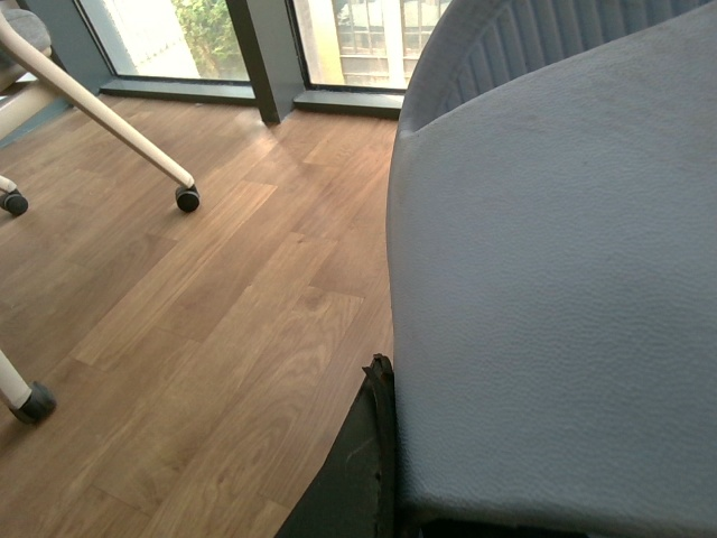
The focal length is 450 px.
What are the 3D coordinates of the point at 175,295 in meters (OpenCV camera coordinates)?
(-0.338, 0.037, 0.826)

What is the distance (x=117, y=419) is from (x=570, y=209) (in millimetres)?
743

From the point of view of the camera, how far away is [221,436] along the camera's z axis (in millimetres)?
612

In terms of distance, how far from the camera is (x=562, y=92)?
0.072m

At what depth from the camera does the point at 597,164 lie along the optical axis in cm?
6.5

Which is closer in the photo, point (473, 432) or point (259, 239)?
point (473, 432)

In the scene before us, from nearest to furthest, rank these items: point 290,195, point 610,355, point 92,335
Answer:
point 610,355 < point 92,335 < point 290,195

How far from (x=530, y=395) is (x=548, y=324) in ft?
0.034

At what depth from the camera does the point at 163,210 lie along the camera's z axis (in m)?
1.050

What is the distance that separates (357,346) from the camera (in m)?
0.683

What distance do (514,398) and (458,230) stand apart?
27mm

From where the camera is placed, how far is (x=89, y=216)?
3.537 ft

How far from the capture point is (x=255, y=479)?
0.563 meters

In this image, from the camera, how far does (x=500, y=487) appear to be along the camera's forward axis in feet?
0.198

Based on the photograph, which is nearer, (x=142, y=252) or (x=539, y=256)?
(x=539, y=256)

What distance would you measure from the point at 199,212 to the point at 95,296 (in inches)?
11.11

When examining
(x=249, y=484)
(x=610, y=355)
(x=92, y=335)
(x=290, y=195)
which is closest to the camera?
(x=610, y=355)

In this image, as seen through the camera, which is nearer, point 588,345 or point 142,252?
point 588,345

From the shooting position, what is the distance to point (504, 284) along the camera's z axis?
0.066m

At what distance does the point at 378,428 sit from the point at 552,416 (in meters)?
0.024

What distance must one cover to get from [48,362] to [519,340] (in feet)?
2.933

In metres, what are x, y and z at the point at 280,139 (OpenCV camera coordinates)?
(-0.213, -0.374, 1.233)

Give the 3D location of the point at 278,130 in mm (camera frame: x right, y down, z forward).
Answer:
(-228, -414, 1277)
